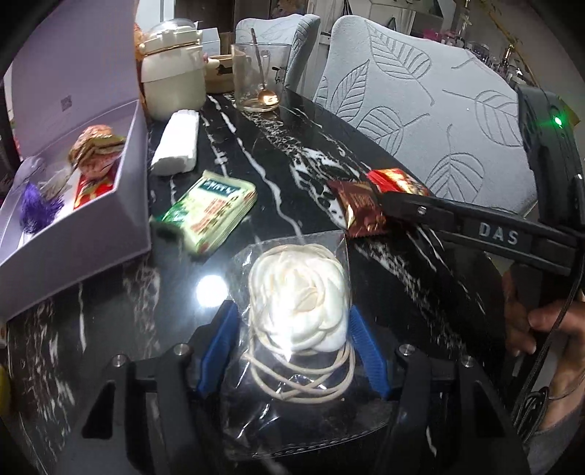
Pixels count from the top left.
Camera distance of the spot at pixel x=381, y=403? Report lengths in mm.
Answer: 94
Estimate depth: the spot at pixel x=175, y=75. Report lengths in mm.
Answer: 197
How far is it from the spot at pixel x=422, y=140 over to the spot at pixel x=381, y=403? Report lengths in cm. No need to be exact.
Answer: 32
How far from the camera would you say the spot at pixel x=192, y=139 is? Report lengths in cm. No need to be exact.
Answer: 20
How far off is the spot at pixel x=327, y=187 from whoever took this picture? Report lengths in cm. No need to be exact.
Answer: 19
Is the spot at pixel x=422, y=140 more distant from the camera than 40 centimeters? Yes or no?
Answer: No.
